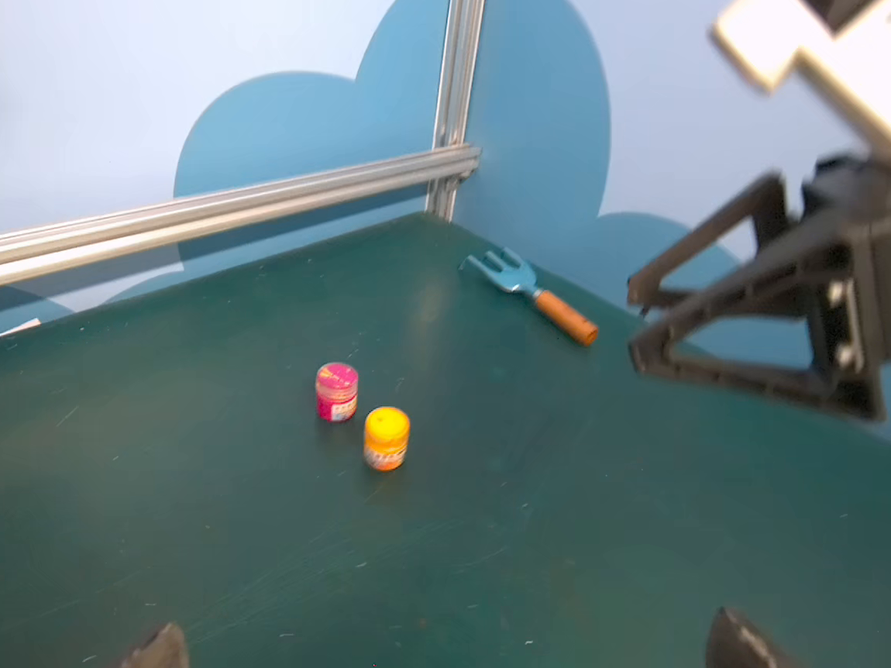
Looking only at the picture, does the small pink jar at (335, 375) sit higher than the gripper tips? yes
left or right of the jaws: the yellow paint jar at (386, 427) left
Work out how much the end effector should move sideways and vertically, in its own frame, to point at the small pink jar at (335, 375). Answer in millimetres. left by 84 mm, down by 129 mm
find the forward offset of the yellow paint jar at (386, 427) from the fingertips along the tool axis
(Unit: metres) approximately 0.247 m
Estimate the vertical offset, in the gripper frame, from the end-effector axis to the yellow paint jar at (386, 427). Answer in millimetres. down by 142 mm
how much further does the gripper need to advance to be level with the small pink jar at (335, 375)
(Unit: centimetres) approximately 29.2 cm
